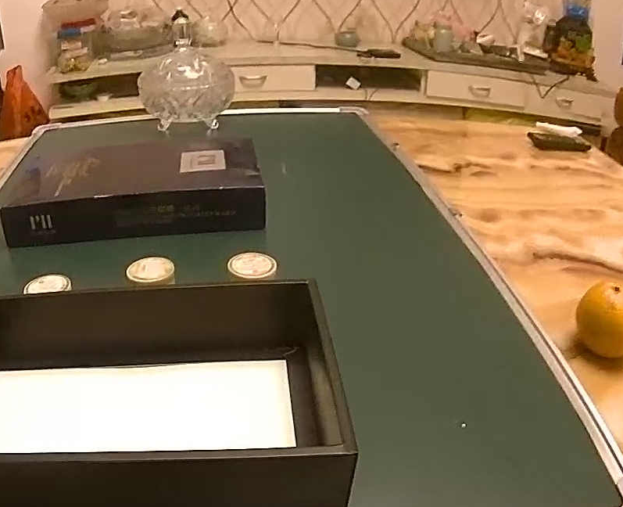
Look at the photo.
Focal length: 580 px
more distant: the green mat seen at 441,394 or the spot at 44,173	spot at 44,173
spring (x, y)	Not found
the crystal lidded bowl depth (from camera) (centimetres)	85.2
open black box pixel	120,484
